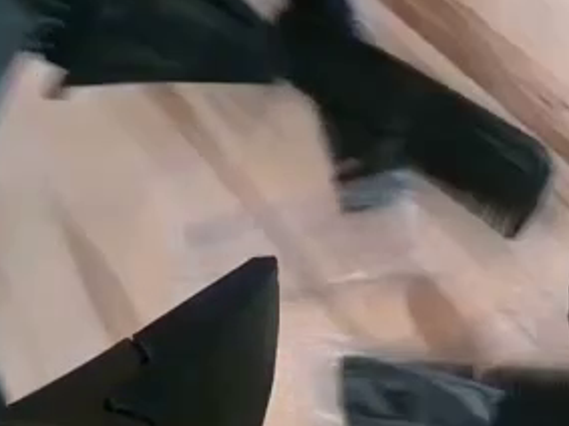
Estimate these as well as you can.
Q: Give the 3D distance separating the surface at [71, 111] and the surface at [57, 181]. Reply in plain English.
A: Roughly 3.9 cm.
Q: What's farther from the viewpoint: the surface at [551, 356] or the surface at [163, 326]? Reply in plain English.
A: The farther one is the surface at [551, 356].
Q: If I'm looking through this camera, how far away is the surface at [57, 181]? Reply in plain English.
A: Maybe 36.6 cm.
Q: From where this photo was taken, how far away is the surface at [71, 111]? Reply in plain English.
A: Looks like 35.4 cm.
